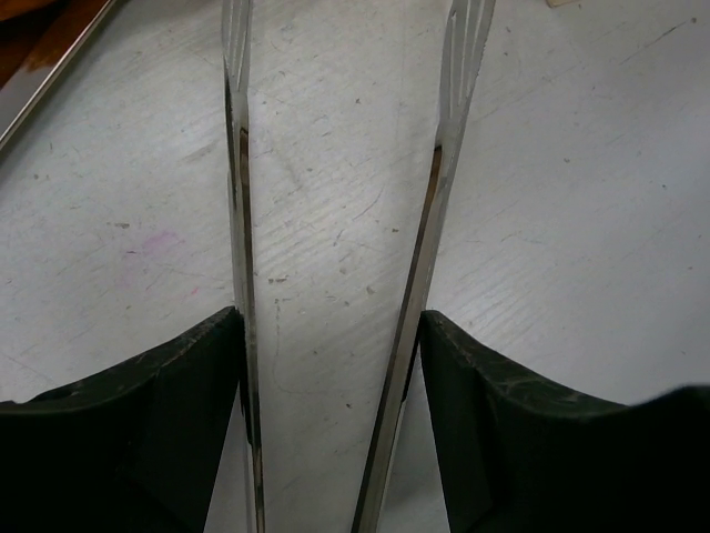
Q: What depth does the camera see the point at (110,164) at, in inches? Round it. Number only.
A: 6
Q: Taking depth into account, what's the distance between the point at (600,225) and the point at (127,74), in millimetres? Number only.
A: 190
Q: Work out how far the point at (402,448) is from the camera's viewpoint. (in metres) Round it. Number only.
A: 0.16
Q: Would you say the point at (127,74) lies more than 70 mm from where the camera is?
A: Yes
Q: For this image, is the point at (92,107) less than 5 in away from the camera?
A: No
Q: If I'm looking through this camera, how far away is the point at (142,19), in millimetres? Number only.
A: 160
